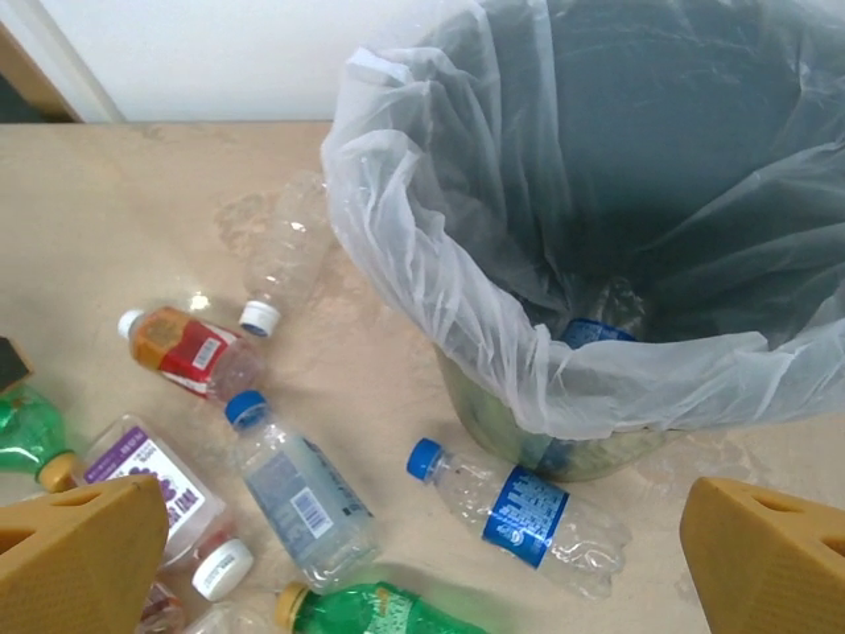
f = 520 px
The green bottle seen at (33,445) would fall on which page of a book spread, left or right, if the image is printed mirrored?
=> Right
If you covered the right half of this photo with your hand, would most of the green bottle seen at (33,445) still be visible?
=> Yes
